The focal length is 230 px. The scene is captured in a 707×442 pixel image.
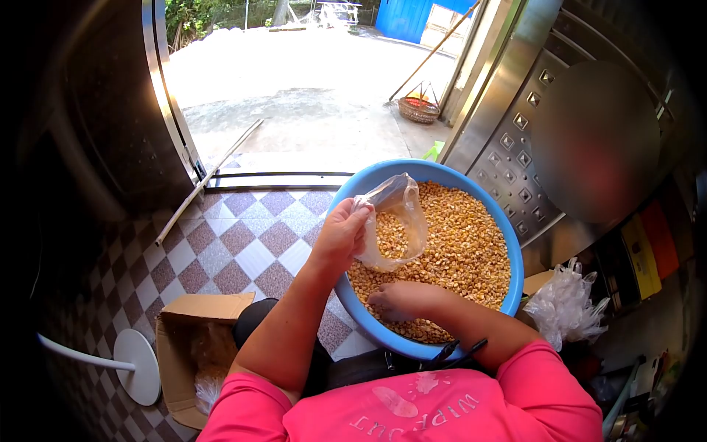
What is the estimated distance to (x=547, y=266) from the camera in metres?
0.658

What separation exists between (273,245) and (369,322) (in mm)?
687

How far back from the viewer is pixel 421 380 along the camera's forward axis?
0.238 m

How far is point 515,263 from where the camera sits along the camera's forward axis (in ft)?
1.464

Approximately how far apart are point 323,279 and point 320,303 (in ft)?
0.138

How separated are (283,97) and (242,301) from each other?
2.117 m

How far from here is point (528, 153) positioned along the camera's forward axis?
1.944 feet

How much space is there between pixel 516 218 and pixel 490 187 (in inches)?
6.45

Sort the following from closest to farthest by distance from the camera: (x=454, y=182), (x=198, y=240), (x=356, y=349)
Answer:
(x=454, y=182) → (x=356, y=349) → (x=198, y=240)

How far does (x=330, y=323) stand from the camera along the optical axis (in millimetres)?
774

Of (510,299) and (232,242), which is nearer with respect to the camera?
(510,299)

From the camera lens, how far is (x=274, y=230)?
92.2 centimetres

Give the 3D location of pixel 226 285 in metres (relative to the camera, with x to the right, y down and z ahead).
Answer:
(-0.552, 0.233, 0.752)

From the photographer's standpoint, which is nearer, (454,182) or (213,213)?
(454,182)

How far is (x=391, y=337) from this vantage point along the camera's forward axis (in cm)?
31.8

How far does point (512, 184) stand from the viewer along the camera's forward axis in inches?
27.43

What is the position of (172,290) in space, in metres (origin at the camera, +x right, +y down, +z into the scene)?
(-0.811, 0.263, 0.654)

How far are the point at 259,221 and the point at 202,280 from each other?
1.220 ft

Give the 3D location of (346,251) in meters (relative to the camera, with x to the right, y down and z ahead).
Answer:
(-0.028, 0.034, 0.319)

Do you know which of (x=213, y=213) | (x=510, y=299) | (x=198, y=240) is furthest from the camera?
(x=213, y=213)

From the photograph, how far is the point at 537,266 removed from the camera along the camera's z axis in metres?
0.728

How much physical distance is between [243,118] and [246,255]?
148.8cm

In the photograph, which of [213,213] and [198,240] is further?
[213,213]
